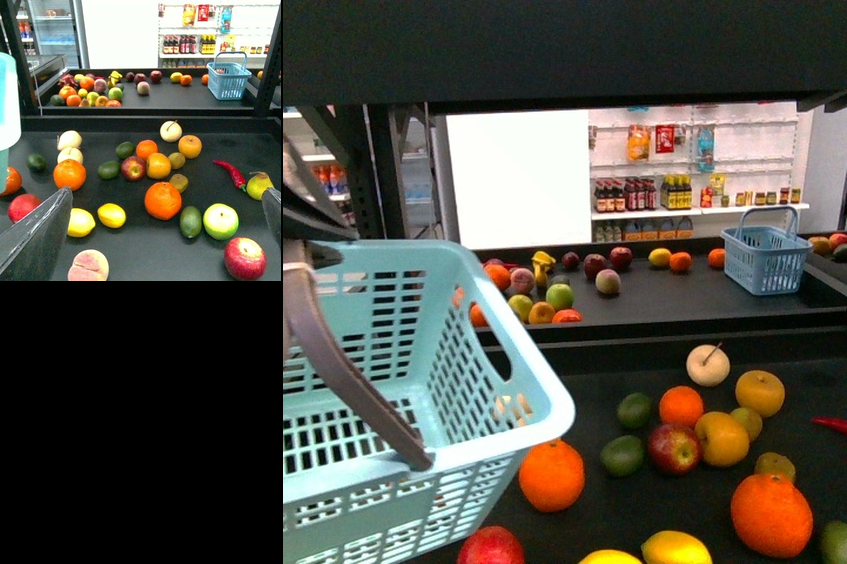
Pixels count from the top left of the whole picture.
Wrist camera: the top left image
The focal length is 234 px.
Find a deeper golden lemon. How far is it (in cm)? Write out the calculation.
Pixel: (111, 215)
Edge pixels: (97, 215), (126, 215)
Size in the image = 126 − 97 = 29 px
Actual size ≈ 7.3 cm
Distance = focal length × actual size ÷ size in the image = 234 × 7.3 ÷ 29 = 58.9 cm
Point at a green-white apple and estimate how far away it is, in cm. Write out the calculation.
Pixel: (221, 221)
Edge pixels: (208, 233), (233, 208)
Size in the image = √((233 − 208)² + (233 − 208)²) = 35 px
Actual size ≈ 8.6 cm
Distance = focal length × actual size ÷ size in the image = 234 × 8.6 ÷ 35 = 57.5 cm
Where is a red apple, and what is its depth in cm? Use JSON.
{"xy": [245, 257], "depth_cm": 45.1}
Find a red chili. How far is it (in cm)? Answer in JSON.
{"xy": [235, 174], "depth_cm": 73.5}
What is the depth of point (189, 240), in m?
0.562
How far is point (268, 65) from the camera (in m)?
0.906
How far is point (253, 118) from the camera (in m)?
0.987
